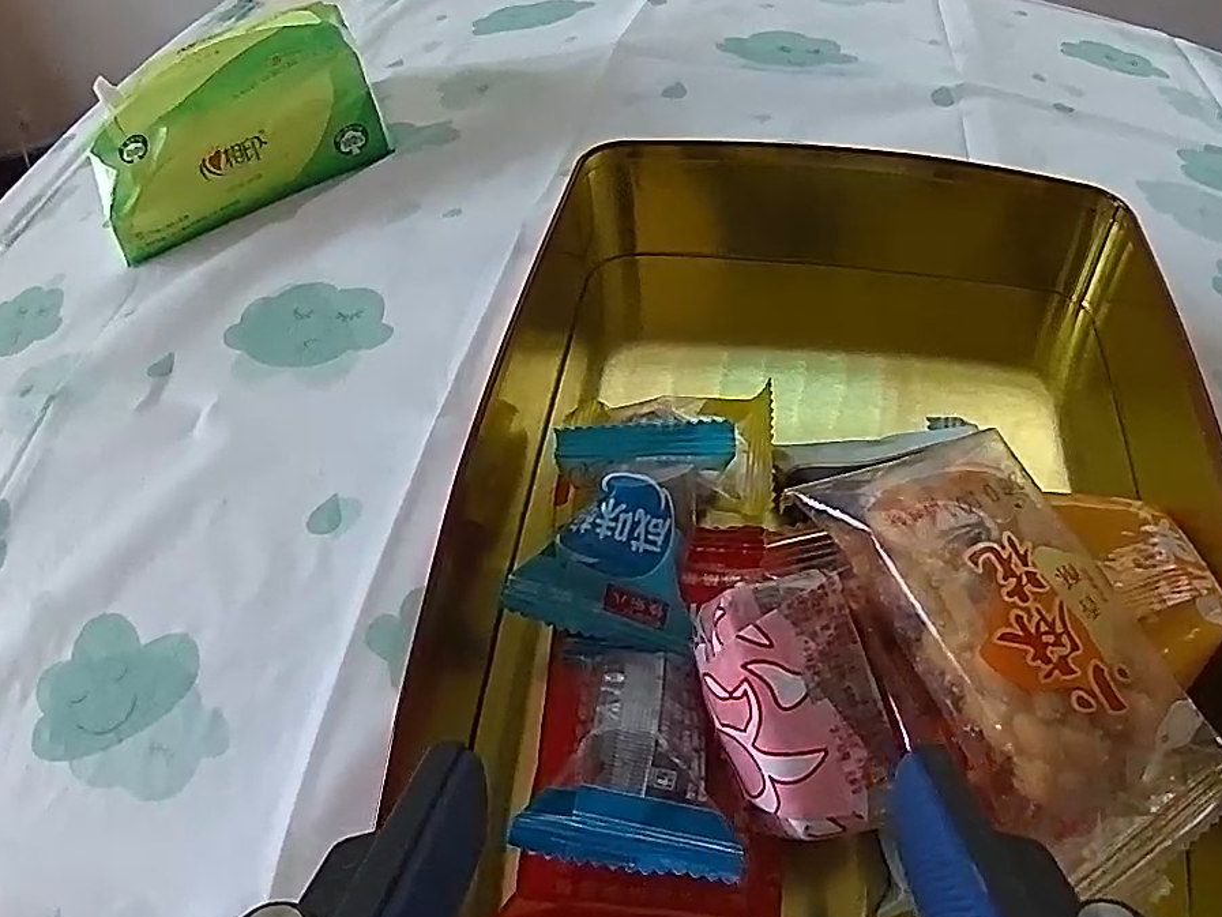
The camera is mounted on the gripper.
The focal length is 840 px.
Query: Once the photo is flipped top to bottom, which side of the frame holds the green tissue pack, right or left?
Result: Left
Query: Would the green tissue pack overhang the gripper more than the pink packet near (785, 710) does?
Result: Yes
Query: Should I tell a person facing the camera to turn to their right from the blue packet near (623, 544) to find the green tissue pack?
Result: Yes
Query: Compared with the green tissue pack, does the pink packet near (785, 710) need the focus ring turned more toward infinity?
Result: No
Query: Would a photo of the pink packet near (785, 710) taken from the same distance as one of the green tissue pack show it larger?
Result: No
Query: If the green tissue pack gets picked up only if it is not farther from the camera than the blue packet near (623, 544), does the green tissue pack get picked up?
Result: No
